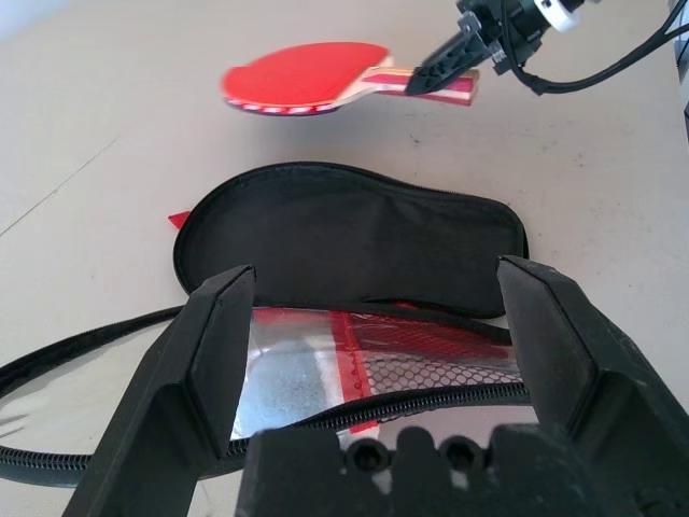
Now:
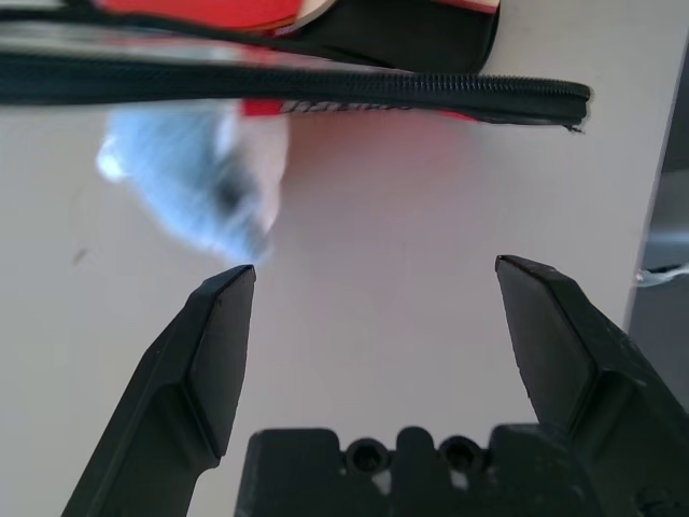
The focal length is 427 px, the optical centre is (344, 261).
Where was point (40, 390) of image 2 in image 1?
out of view
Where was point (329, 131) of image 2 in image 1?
hidden
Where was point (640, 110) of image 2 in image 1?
[662, 314]
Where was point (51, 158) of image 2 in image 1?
hidden
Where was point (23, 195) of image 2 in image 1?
hidden
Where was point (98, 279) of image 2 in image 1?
out of view
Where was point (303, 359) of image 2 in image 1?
out of view
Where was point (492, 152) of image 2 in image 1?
hidden
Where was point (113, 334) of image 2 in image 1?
out of view
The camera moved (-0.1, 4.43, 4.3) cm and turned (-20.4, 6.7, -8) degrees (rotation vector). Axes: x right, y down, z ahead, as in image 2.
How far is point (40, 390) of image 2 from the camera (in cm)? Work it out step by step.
Match in image 1: out of view, so can't triangulate
Depth by eye ≈ 15.8 cm
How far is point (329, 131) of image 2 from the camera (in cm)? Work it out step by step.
Match in image 1: hidden, so can't triangulate
Depth by eye ≈ 21.4 cm
